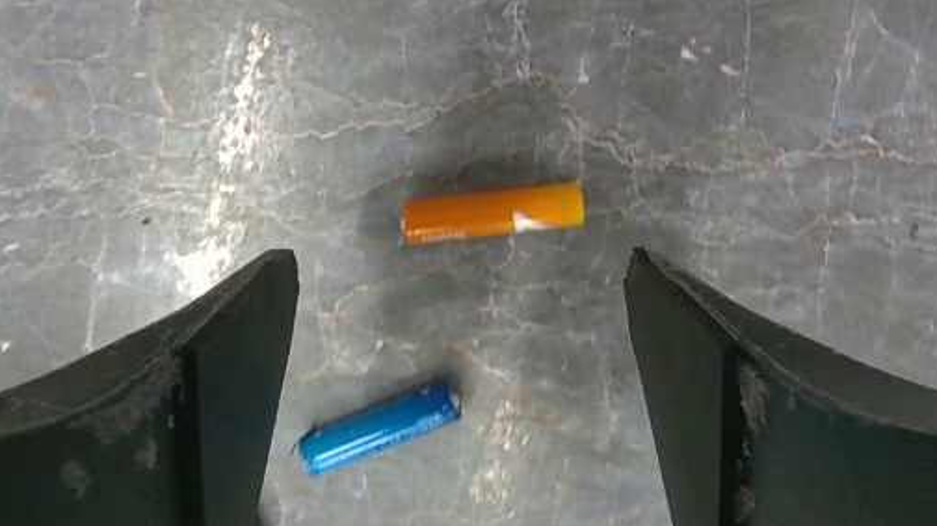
Tell me the sideways distance I'd have to cover to line up with the orange battery at (506,212). No need to be exact.
Answer: Should be 0.01 m right.
Tell me the sideways distance I'd have to cover to line up with the blue battery at (417,413). No need to be exact.
Answer: Should be 0.01 m left.
Please estimate how far the orange battery at (506,212) lies ahead of the gripper tips along its pointing axis. No need to be exact.
Answer: Estimated 0.02 m.
